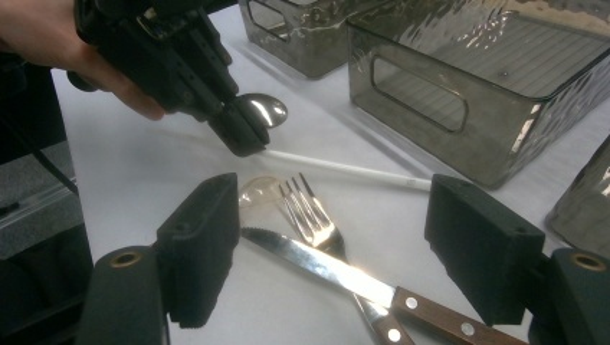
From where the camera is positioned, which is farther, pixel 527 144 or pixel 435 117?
pixel 435 117

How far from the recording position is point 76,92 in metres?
0.38

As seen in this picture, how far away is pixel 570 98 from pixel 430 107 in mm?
105

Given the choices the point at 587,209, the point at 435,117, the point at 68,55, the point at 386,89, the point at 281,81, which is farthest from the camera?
the point at 281,81

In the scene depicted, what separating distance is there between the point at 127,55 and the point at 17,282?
0.22m

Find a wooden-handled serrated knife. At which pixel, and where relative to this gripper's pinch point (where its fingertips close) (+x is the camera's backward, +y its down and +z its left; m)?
(374, 283), offset (-0.062, 0.056, -0.030)

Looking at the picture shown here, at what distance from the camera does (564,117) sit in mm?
203

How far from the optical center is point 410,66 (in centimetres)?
20.8

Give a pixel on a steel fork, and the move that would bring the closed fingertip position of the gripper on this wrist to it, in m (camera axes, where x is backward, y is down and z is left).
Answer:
(310,212), offset (-0.108, 0.021, 0.005)

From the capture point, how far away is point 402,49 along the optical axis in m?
0.21

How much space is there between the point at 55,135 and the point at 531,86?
153.8cm

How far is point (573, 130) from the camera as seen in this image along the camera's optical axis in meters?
0.24

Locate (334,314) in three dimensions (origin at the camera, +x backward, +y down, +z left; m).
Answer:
(-0.173, 0.079, -0.017)

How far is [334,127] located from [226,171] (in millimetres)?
101

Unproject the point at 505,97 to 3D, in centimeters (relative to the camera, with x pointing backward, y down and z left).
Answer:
(-16.5, -4.0, -10.7)

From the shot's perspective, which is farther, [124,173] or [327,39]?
[327,39]

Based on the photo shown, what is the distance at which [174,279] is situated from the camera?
0.07m

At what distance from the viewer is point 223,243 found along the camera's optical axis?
0.277 ft

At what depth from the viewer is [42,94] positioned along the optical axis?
1.12 metres
